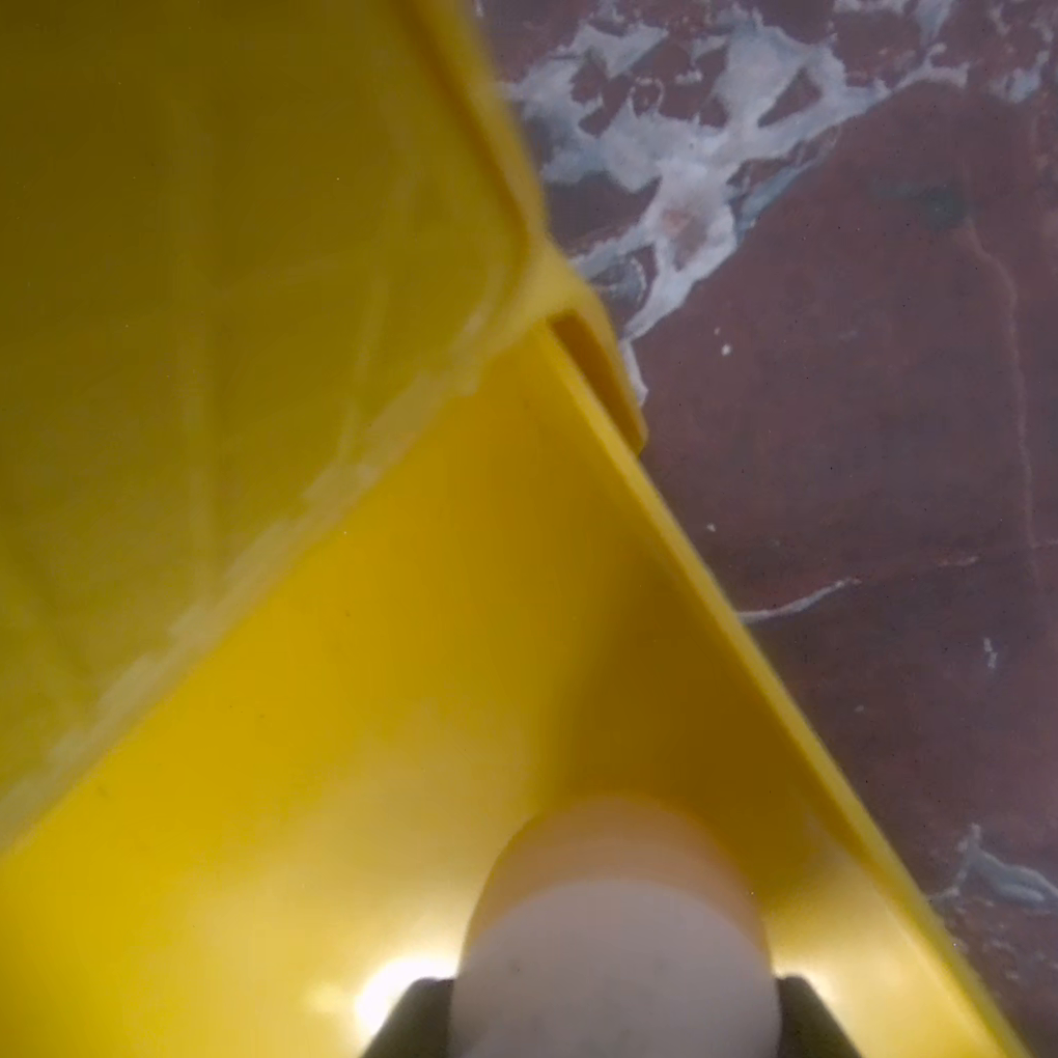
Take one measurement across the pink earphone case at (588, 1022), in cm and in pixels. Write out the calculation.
Real span ~ 4.0 cm
Edge pixels: (449, 1020), (781, 1025)
Span in the image = sqrt((781 - 449)**2 + (1025 - 1020)**2) = 332 px
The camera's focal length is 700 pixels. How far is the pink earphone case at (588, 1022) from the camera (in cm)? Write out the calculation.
Depth = focal length * real span / span in the image = 700 * 4.0 / 332 = 8.4 cm
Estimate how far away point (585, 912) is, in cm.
8.4
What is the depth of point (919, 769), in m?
0.123
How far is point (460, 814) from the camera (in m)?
0.130
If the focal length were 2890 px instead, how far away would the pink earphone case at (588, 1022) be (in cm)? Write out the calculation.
Depth = focal length * real span / span in the image = 2890 * 4.0 / 332 = 34.8 cm
